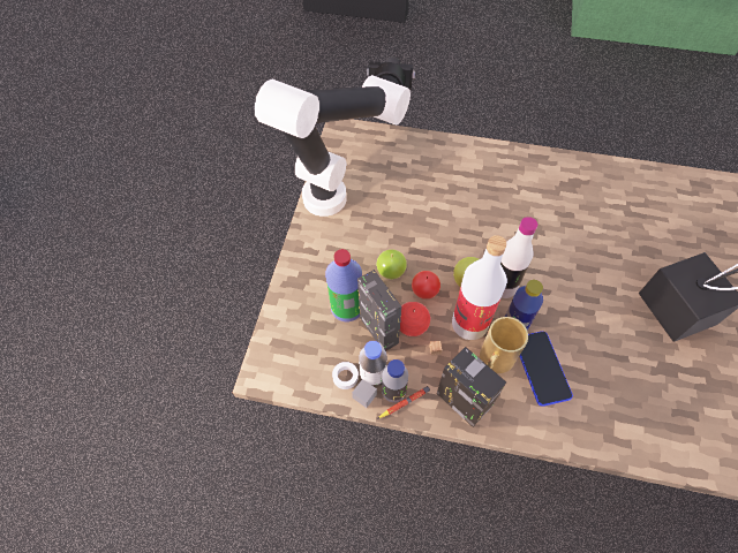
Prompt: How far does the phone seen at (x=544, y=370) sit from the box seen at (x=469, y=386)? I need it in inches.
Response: The segment joining the box seen at (x=469, y=386) and the phone seen at (x=544, y=370) has a length of 9.2in.

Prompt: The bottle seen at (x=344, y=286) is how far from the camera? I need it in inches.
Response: The bottle seen at (x=344, y=286) has a depth from the camera of 40.3in.

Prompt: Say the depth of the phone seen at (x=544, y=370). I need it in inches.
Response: The phone seen at (x=544, y=370) sits 42.6in from the camera.

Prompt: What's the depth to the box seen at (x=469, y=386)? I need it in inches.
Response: From the viewpoint of this photo, the box seen at (x=469, y=386) is 36.5in away.

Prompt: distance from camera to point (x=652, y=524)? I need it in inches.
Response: Point (x=652, y=524) is at a depth of 59.2in.

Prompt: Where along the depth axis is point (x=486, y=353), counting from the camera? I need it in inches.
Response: Point (x=486, y=353) is at a depth of 41.5in.

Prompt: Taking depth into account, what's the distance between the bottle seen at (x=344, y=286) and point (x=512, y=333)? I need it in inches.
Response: The actual distance between the bottle seen at (x=344, y=286) and point (x=512, y=333) is close to 13.5in.

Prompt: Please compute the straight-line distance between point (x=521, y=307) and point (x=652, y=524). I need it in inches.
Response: The real-world distance between point (x=521, y=307) and point (x=652, y=524) is approximately 36.0in.

